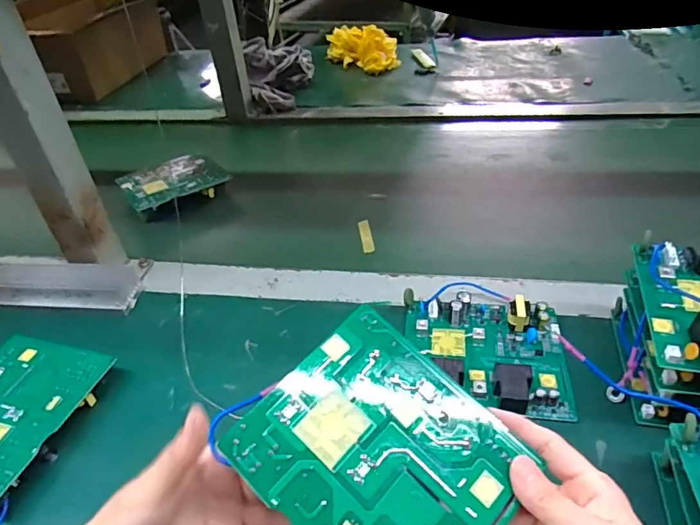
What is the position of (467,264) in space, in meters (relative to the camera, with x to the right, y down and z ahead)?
(0.133, 0.002, 0.554)

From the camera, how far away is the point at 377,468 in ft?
0.825

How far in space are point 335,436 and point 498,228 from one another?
40.0cm

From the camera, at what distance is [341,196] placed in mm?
642

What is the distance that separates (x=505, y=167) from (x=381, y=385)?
48.1 centimetres

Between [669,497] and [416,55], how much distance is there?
94.2cm

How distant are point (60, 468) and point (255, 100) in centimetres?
68.5

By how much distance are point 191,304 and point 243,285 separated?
0.175 ft

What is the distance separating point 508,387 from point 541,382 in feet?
0.137

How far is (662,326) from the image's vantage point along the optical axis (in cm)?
32.6

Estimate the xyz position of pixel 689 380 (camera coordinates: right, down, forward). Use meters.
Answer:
(0.218, 0.076, 0.315)

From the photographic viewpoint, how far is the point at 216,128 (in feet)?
2.864

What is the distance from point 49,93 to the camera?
0.430m

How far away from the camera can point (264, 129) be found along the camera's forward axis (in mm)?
866

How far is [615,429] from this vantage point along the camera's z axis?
0.353 meters

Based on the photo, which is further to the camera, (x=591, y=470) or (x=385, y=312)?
(x=385, y=312)

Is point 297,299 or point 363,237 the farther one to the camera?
point 363,237

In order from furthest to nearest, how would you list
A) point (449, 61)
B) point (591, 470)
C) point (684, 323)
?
point (449, 61)
point (684, 323)
point (591, 470)

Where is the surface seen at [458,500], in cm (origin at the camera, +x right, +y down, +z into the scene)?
(5.5, 12.0, 24.6)

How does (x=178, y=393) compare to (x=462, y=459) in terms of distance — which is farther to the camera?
(x=178, y=393)

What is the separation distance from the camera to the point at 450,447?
10.20 inches

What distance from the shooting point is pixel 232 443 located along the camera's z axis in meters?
0.253

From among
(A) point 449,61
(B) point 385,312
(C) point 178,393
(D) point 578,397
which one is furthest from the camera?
(A) point 449,61
